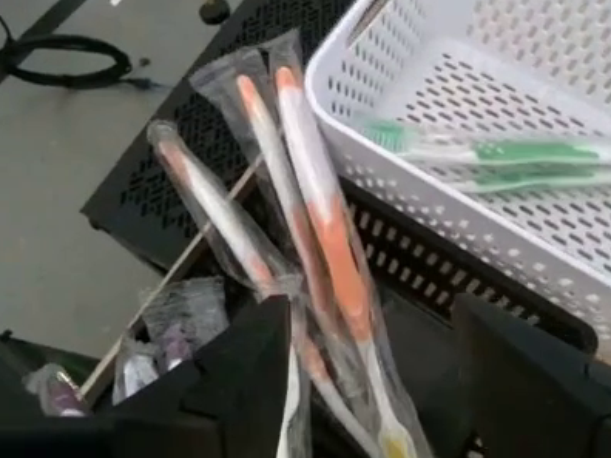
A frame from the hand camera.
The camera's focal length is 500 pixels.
Compared with the point at (148, 168), is the point at (65, 336) farther from the camera?
[A] Yes [B] No
[A]

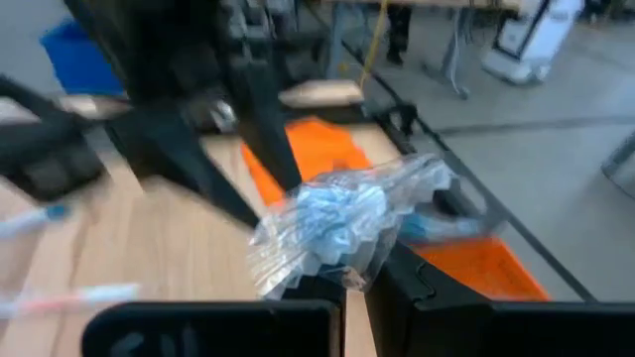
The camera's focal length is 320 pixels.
Compared with the point at (508, 153), is the point at (264, 318) farther from the camera?
[A] No [B] Yes
[A]

